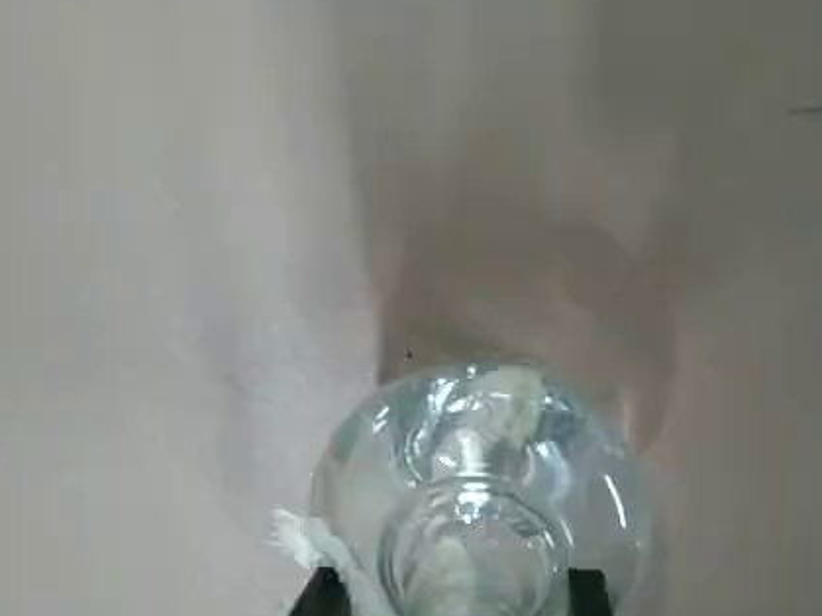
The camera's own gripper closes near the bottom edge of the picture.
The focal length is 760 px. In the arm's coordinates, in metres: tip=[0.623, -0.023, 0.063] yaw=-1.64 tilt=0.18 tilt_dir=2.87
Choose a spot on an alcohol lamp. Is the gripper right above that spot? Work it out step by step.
Alcohol lamp: at (473, 536)
Where the gripper would land: (461, 604)
Gap right in the image ≈ 0.002 m
Gap up in the image ≈ 0.012 m
Image right, in the arm's axes = (cos(yaw), sin(yaw)) = (cos(-1.64), sin(-1.64)) = (-0.069, -0.998)
Image up, in the arm's axes = (-sin(yaw), cos(yaw)) = (0.998, -0.069)
Move = gap right * image right + gap up * image up = 0.002 * (-0.069, -0.998) + 0.012 * (0.998, -0.069) = (0.012, -0.003) m
Target = tip + move = (0.623, -0.023) + (0.012, -0.003) = (0.635, -0.026) m
Length of the move = sqrt(0.012^2 + (-0.003)^2) = 0.012 m
Lined up (within 0.02 m)? 0.012 < 0.02, so yes
